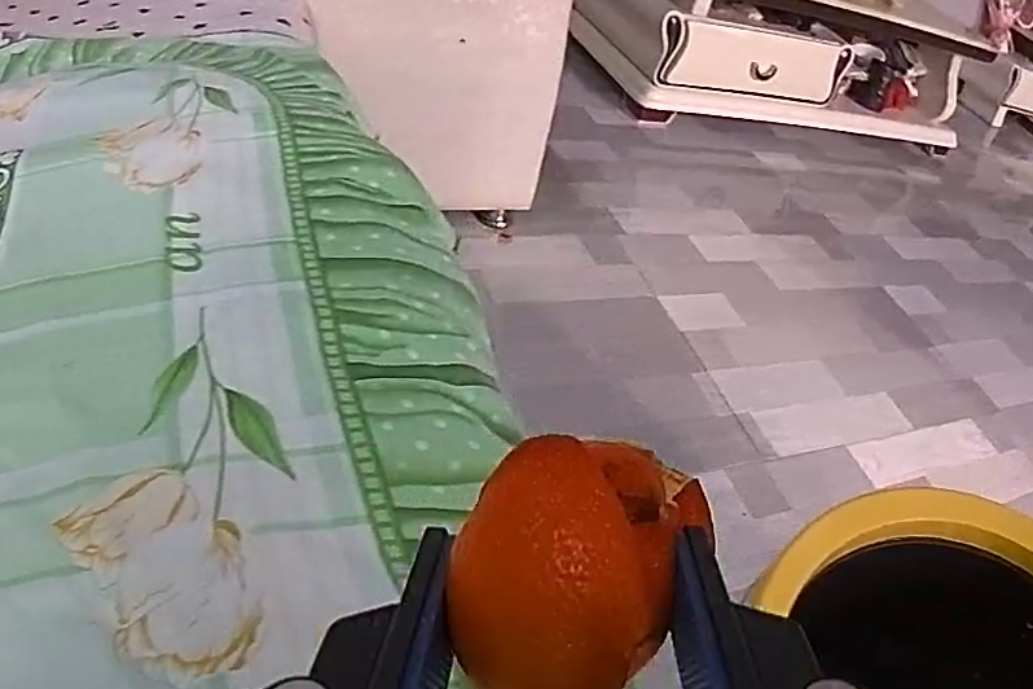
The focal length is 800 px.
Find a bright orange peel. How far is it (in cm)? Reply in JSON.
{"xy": [563, 602], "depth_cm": 9.6}
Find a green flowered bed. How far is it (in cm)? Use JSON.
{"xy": [44, 311], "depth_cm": 39.4}
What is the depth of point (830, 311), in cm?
156.5
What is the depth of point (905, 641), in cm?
42.0
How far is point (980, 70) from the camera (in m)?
3.102
